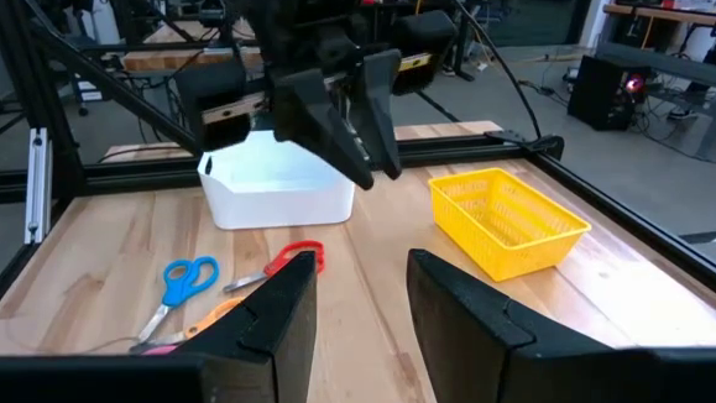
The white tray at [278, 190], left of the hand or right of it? left
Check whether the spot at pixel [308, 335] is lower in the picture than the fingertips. yes
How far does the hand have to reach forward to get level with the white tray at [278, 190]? about 35.8 centimetres
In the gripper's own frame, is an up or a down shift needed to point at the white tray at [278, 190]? down
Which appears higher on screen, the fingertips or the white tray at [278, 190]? the white tray at [278, 190]
